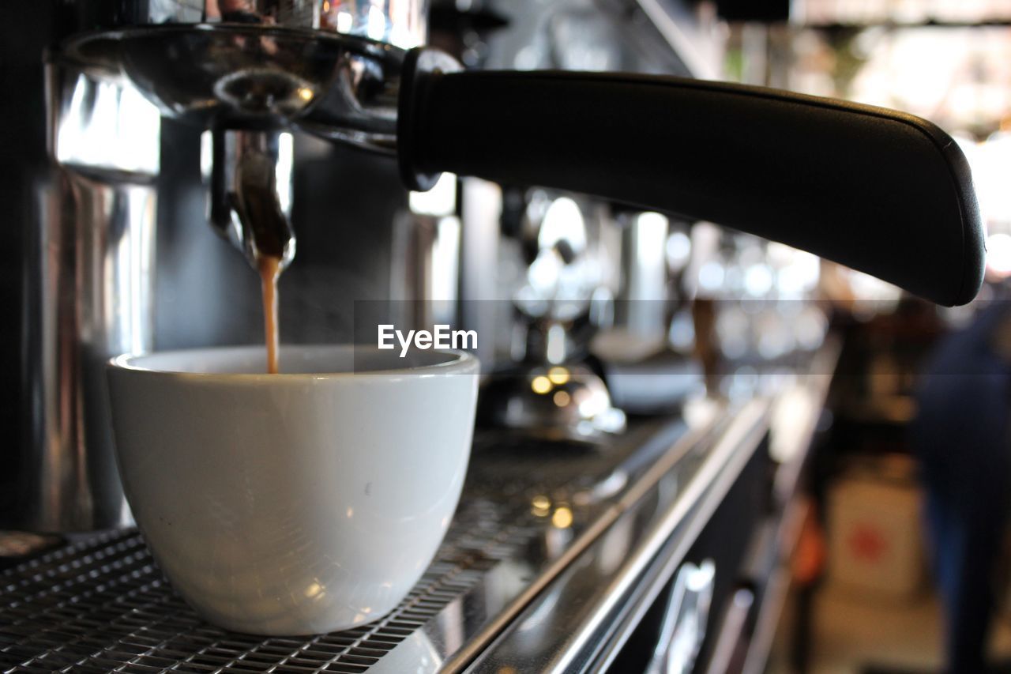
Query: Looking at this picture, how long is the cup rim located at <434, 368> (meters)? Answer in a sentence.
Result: The true length of the cup rim located at <434, 368>, not its pixel size, is 0.087 m.
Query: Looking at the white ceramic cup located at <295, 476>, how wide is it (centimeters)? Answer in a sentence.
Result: The real width of the white ceramic cup located at <295, 476> is roughly 7.6 cm.
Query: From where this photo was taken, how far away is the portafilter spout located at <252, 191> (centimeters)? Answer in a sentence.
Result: Measured from the camera, the portafilter spout located at <252, 191> is 38.7 cm away.
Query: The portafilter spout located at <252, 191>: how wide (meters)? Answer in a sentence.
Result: The breadth of the portafilter spout located at <252, 191> is about 0.021 m.
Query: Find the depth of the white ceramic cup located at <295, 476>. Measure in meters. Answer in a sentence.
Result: The depth of the white ceramic cup located at <295, 476> is 0.331 m.
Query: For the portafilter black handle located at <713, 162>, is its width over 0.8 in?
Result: yep
